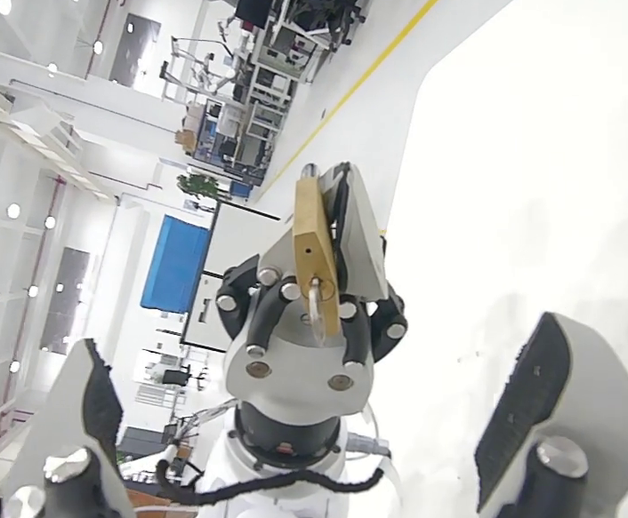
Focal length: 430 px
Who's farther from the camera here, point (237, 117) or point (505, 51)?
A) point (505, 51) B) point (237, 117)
B
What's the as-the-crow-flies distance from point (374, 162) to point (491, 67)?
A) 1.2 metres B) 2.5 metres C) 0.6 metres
B
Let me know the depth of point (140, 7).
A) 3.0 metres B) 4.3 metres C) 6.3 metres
C
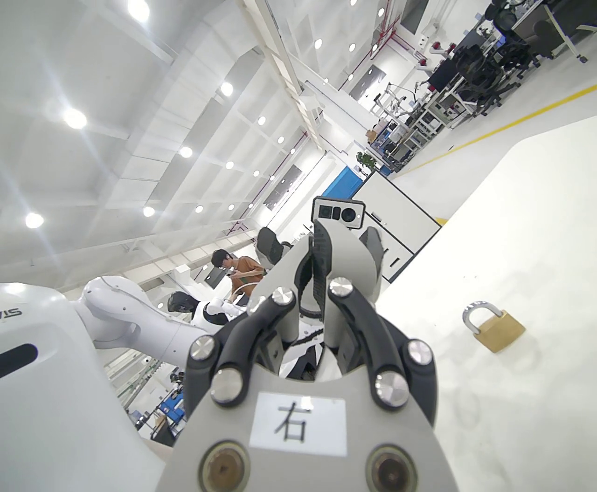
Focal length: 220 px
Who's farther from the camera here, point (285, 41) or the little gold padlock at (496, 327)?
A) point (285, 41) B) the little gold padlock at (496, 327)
A
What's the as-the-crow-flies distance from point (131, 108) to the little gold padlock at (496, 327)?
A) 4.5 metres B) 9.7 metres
A
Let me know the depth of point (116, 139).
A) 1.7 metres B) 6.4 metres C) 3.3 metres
C
